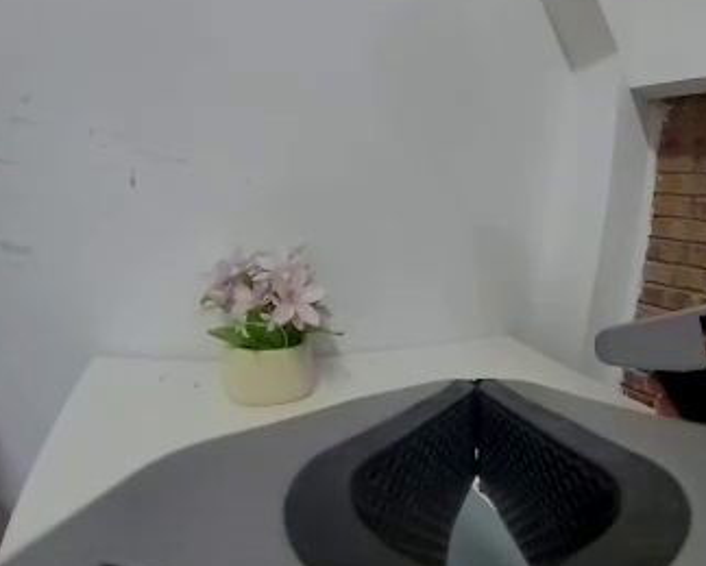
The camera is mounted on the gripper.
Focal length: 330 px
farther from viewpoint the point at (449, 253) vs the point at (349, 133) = point at (449, 253)
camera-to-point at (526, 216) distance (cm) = 70.1
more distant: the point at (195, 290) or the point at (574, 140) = point at (574, 140)
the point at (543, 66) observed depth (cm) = 60.4
